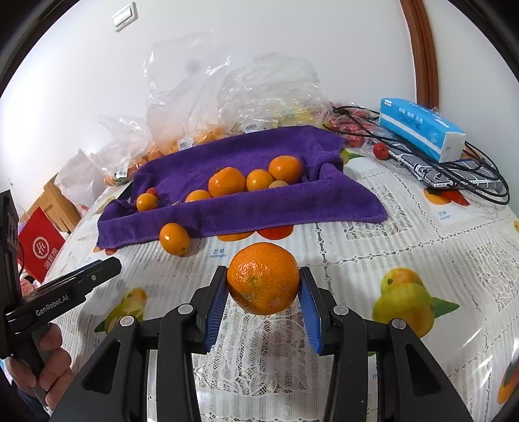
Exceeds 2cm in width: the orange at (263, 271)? yes
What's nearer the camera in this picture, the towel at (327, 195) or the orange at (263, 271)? the orange
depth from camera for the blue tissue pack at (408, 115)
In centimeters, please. 22.6cm
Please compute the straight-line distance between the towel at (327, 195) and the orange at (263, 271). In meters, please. 0.108m
